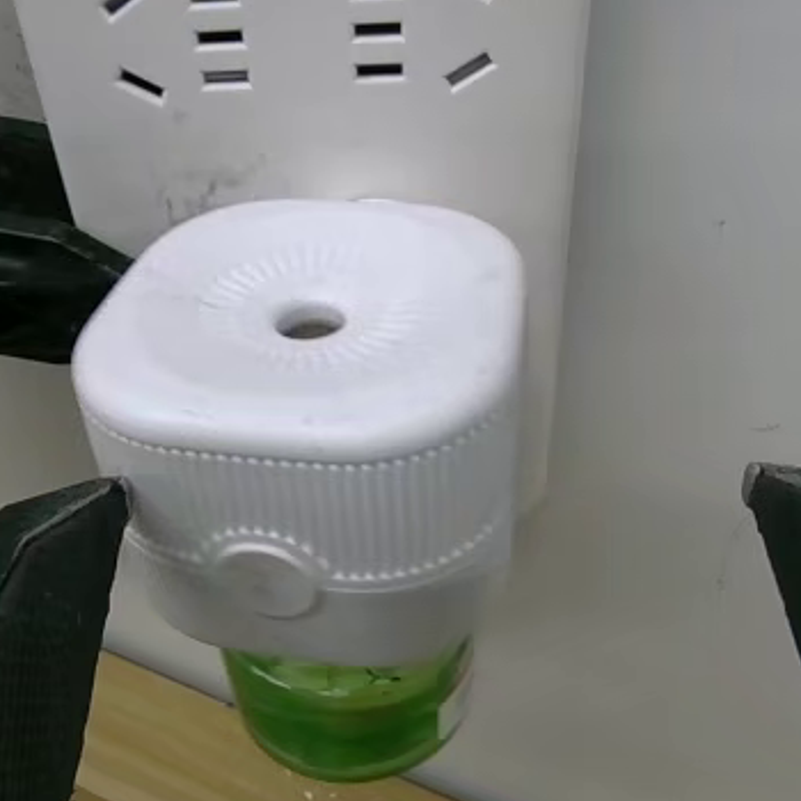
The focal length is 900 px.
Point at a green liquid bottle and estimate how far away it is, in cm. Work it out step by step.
Location: (346, 724)
Endpoints: (243, 718), (463, 709)
Span in pixels = sqrt((463 - 243)^2 + (718 - 709)^2) = 220 px
Real span ≈ 3.6 cm
Distance from the camera = focal length * real span / span in pixels = 900 * 3.6 / 220 = 14.7 cm
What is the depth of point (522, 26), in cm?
12.7
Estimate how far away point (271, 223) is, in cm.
13.2
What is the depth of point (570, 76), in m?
0.132
